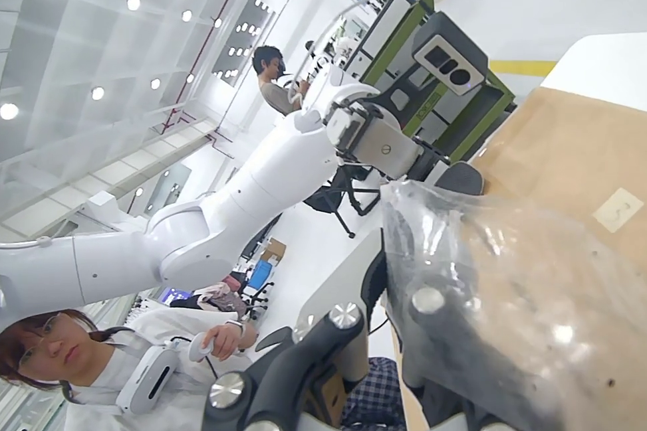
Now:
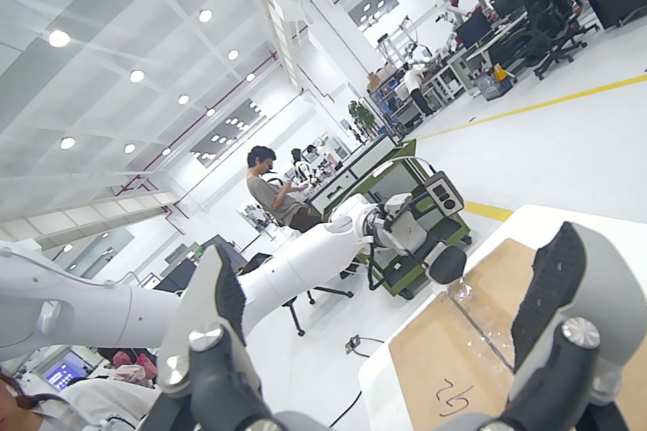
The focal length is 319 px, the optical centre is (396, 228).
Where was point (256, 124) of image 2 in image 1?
[267, 24]
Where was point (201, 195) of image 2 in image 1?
[236, 116]
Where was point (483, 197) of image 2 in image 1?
[527, 51]
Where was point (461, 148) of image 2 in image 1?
out of view
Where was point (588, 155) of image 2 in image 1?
out of view
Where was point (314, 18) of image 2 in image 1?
out of view
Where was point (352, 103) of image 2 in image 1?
out of view
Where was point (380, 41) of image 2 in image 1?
out of view
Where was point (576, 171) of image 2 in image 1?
out of view
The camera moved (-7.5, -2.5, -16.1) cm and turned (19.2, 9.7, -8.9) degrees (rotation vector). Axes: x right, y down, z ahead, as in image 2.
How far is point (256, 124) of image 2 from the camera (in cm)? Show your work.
Match in image 1: (267, 24)
Lens distortion: small
Without the rotation = (267, 24) rotated by (-19.2, -9.7, 8.9) degrees = (248, 124)
Disparity in x = 248 − 256 = -8 px, too small to triangulate
Depth by eye ≈ 608.8 cm
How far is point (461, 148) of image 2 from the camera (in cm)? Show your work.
Match in image 1: out of view, so can't triangulate
Depth by eye ≈ 371.6 cm
